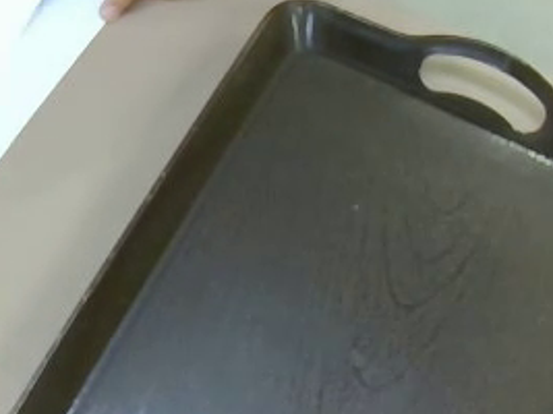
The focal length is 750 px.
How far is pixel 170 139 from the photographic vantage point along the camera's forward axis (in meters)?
0.46

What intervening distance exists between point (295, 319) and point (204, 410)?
0.07 meters

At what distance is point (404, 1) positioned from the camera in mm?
1695

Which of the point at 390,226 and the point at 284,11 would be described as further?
the point at 284,11

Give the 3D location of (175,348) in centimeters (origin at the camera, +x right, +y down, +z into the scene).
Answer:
(-5.5, 7.8, 40.3)

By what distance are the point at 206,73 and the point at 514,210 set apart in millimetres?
214

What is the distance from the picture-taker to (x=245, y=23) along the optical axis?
50.1 cm

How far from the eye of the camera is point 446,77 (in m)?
0.47

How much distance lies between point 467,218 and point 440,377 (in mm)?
99

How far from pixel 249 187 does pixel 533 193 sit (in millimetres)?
176

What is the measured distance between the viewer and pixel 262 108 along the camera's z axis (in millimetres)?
467

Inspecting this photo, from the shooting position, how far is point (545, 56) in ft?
5.46

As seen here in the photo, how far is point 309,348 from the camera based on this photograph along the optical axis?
405 mm

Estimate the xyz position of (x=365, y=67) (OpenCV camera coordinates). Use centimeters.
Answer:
(5.8, -9.1, 47.9)

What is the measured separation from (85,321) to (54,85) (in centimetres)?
17.5

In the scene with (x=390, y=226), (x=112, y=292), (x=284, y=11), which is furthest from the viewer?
(x=284, y=11)

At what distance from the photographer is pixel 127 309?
410mm

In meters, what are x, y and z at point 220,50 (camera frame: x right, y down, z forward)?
(-0.036, -0.105, 0.491)

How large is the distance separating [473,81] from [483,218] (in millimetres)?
93

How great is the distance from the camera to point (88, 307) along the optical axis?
1.277 ft

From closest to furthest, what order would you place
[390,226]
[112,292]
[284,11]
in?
[112,292] < [390,226] < [284,11]

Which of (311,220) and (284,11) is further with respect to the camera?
(284,11)

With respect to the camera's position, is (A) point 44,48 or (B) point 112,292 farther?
(A) point 44,48
